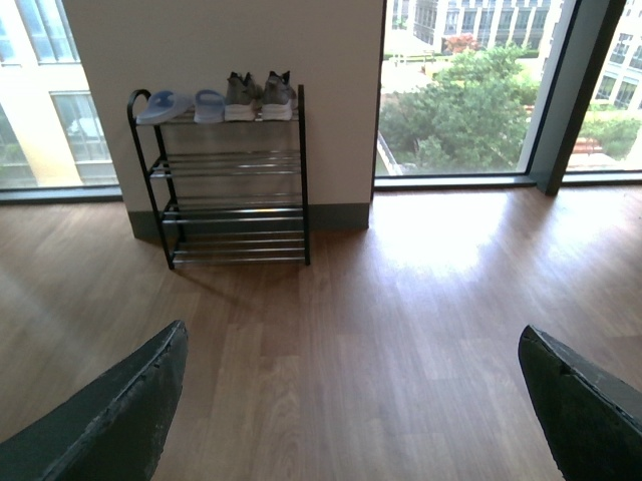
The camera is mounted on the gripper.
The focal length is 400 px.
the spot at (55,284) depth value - 1.3 m
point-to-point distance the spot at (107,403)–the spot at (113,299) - 1.3 m
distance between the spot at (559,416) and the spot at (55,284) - 1.5 m
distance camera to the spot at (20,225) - 1.6 m
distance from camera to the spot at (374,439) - 0.9 m
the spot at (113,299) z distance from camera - 1.2 m
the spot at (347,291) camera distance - 1.3 m
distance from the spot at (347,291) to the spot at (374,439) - 0.5 m
